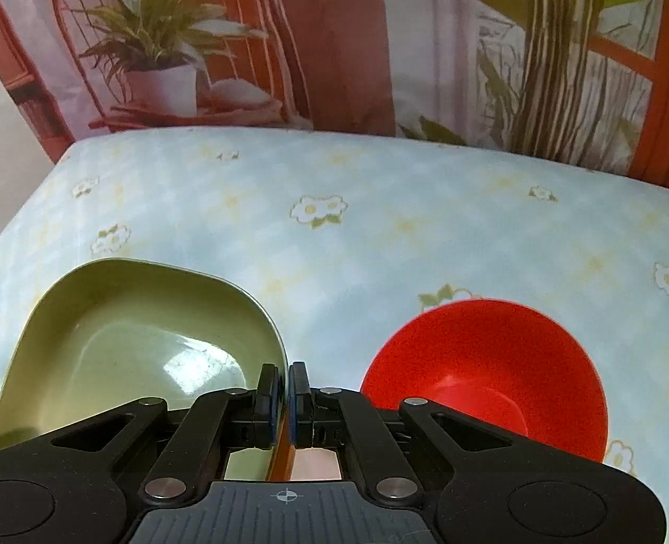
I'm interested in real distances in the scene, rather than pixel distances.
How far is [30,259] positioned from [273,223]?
28.8 cm

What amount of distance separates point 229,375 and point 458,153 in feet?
0.996

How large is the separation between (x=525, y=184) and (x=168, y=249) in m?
0.319

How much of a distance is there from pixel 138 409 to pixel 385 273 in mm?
212

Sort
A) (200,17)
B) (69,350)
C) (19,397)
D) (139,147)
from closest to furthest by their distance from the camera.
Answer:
(19,397) → (69,350) → (200,17) → (139,147)

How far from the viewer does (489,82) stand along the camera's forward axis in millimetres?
354

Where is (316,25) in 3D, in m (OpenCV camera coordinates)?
(-0.011, -0.268, 0.370)

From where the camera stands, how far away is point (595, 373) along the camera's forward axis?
151 mm

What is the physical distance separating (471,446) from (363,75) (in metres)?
0.423

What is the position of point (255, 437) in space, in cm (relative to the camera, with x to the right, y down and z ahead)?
(-1.9, 4.1, 9.1)

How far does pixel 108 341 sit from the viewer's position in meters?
0.166

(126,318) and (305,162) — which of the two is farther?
(305,162)

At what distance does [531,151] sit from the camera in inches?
15.58

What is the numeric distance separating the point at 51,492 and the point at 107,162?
0.499 metres

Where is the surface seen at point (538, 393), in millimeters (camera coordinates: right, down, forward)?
(109, 61, 180)

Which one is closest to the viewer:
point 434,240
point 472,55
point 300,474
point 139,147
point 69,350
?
point 69,350

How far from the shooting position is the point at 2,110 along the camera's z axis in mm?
682

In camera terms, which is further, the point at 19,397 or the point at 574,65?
the point at 574,65

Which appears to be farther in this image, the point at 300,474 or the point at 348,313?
the point at 348,313

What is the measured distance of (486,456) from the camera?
64 mm

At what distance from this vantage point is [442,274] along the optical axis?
0.268m

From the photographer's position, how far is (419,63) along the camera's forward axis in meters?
0.370

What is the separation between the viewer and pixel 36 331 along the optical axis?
147 mm
